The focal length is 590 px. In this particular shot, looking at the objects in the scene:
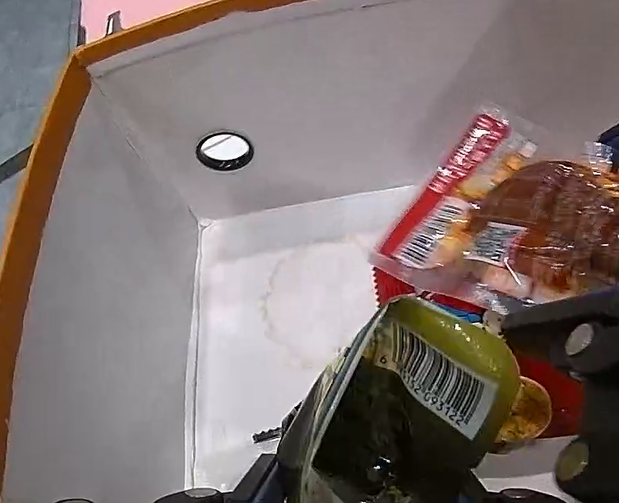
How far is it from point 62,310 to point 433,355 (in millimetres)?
106

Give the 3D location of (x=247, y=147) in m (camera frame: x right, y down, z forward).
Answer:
(-0.025, -0.042, 0.230)

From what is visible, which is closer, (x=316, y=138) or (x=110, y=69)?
(x=110, y=69)

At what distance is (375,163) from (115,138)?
104 millimetres

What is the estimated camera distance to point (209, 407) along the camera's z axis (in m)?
0.226

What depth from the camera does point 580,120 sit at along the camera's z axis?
0.210 metres

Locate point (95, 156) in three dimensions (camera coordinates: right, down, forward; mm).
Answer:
(-72, -33, 188)

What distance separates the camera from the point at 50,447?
139 mm

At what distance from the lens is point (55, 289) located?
0.156 meters

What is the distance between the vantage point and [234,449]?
21.4 centimetres

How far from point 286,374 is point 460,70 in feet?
0.430

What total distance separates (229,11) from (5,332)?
0.115 metres

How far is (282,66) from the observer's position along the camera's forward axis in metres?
0.196

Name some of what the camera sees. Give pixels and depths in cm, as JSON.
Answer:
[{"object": "green seaweed packet", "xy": [415, 403], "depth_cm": 11.9}]

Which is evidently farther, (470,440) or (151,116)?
(151,116)

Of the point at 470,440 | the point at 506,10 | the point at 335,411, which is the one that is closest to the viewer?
the point at 470,440

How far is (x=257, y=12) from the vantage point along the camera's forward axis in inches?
6.92

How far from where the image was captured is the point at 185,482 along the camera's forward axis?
0.687 feet
